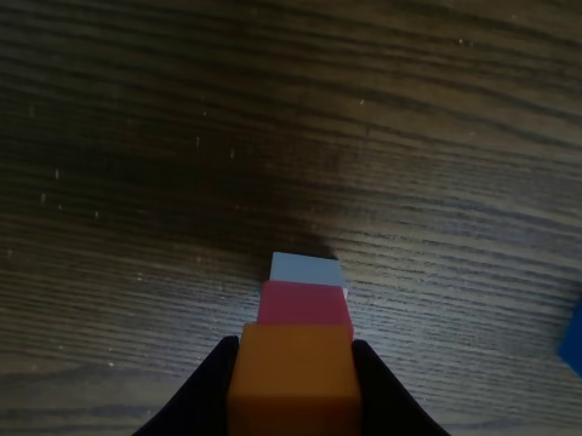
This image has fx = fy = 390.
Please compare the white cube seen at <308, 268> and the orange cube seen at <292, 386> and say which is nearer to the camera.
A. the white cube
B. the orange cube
B.
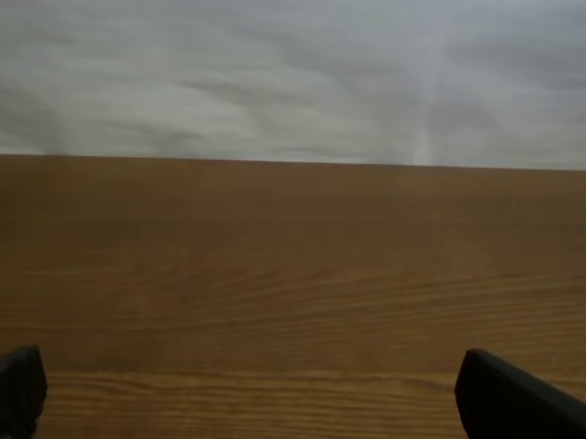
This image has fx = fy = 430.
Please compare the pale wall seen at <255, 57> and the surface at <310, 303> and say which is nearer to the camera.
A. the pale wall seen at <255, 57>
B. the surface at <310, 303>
B.
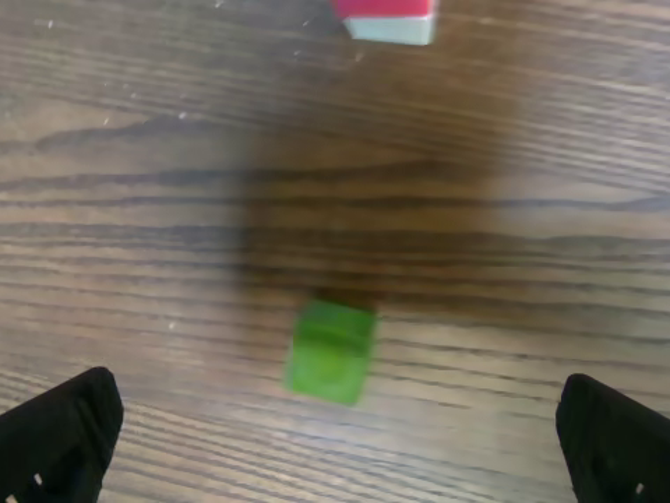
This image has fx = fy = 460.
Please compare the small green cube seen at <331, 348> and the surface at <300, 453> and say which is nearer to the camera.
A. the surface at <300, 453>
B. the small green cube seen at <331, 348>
B.
